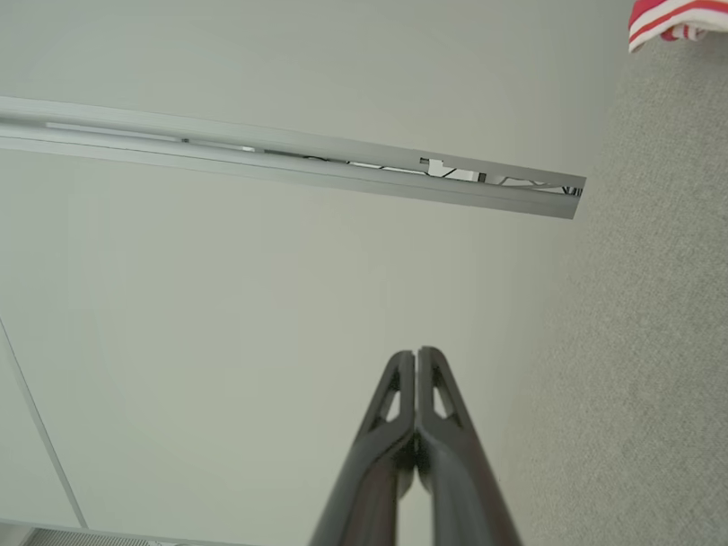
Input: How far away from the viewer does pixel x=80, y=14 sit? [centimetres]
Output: ~67.4 cm.
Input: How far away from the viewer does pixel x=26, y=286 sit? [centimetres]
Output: ~85.7 cm.
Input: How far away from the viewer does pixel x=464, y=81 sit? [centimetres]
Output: ~64.2 cm.
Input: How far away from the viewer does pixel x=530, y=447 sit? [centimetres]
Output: ~37.7 cm.
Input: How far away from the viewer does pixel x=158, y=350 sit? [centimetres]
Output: ~88.3 cm.
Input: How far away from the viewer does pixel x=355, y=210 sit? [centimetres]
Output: ~73.2 cm.
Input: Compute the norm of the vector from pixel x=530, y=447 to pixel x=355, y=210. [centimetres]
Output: ~46.8 cm.
